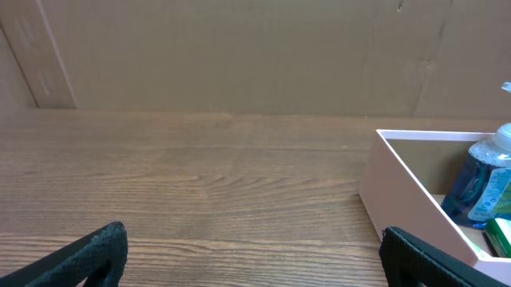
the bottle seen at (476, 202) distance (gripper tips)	33 centimetres
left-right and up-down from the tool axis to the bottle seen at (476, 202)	right: 26 centimetres; down: 12 centimetres
